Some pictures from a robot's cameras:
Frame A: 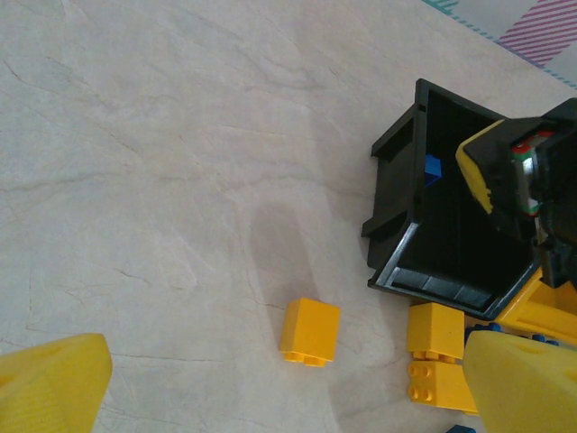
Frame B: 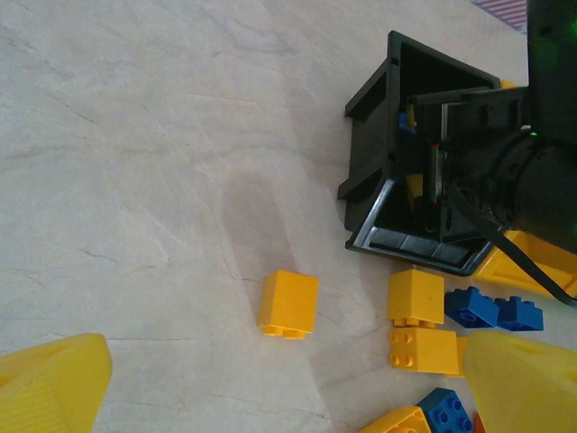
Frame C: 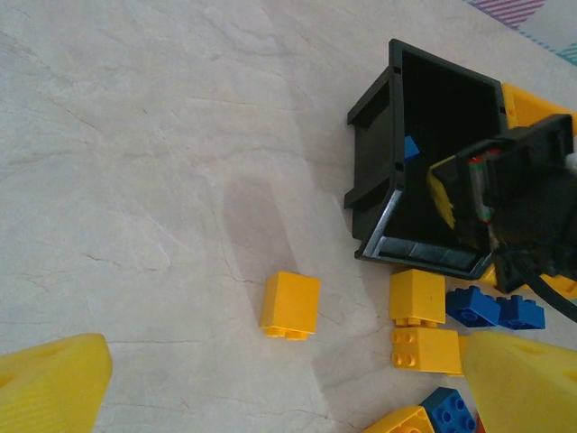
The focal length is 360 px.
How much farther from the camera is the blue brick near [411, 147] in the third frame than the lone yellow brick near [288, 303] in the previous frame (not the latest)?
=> 8 cm
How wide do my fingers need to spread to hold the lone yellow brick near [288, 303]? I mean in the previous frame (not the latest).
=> 4 cm
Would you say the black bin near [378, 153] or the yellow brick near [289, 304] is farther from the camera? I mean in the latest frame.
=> the black bin
